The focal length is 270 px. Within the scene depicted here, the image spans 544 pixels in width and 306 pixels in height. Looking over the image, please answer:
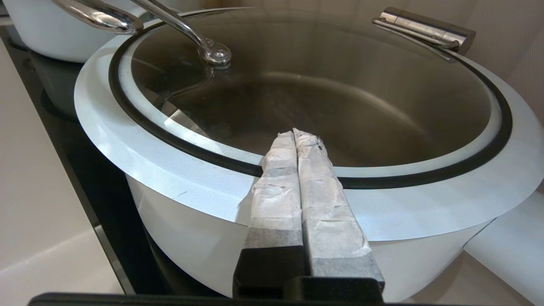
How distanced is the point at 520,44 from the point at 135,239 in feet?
1.432

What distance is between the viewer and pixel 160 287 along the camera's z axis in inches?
7.73

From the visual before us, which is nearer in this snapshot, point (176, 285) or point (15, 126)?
point (176, 285)

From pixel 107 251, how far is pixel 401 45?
37.2 cm

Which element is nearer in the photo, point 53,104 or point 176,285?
point 176,285

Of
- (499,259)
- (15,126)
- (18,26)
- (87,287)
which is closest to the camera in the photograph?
(499,259)

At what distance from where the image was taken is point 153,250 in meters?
0.218

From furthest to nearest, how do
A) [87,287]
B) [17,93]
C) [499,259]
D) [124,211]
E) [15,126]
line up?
[17,93] → [15,126] → [124,211] → [87,287] → [499,259]

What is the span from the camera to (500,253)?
0.147 metres

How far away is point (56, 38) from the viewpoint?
41.4cm

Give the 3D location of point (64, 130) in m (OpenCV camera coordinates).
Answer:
(-0.239, -0.027, 0.310)

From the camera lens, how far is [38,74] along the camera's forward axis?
40.3 centimetres

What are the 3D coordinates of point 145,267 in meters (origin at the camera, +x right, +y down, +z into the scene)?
(-0.096, 0.086, 0.204)

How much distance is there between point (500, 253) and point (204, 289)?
0.187 m

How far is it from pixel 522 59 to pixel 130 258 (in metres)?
0.440

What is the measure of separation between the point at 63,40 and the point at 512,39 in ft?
1.972

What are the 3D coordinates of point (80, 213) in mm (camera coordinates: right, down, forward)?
(-164, 51, 230)

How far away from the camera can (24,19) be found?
15.93 inches

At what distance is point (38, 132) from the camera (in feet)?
0.984

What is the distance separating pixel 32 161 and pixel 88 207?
9.0 centimetres

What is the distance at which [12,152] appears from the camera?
274mm

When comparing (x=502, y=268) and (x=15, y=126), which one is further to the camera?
(x=15, y=126)

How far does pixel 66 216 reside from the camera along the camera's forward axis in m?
0.226
